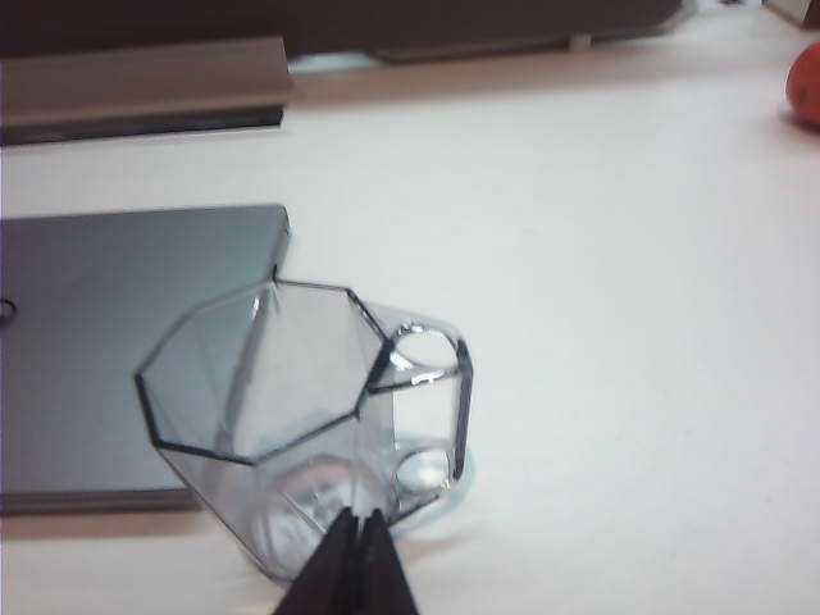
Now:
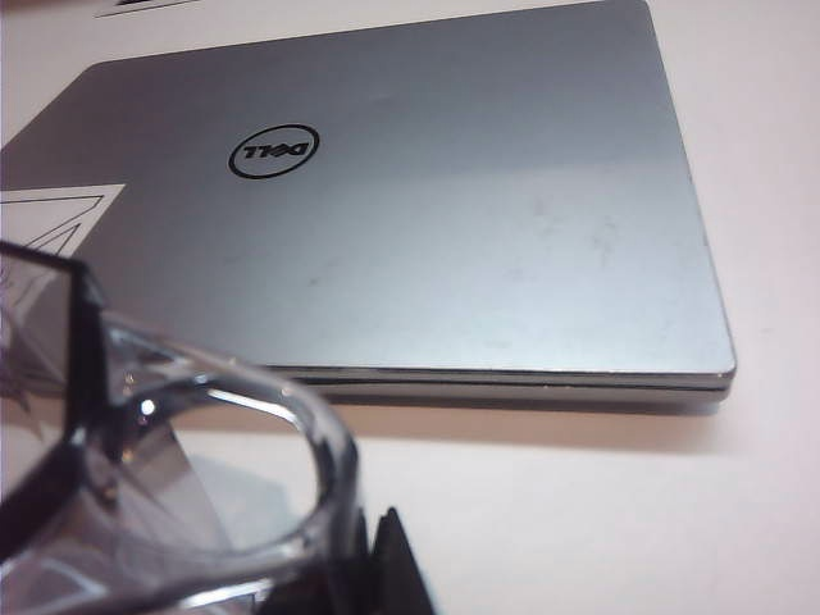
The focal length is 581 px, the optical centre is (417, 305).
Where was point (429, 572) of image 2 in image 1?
out of view
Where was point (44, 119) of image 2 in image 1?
out of view
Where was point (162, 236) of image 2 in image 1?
out of view
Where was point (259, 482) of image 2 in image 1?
out of view
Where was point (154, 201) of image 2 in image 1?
out of view
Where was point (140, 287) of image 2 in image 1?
out of view
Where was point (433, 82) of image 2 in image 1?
[117, 266]
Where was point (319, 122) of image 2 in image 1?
[23, 297]
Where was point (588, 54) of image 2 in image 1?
[229, 249]
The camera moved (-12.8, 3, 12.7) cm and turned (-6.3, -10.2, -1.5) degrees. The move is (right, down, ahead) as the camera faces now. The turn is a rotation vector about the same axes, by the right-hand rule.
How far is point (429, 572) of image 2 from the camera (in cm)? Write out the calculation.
In image 1: out of view, so can't triangulate
Estimated depth ≈ 14.4 cm
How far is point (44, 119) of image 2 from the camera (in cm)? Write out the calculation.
In image 1: out of view, so can't triangulate
Estimated depth ≈ 31.4 cm
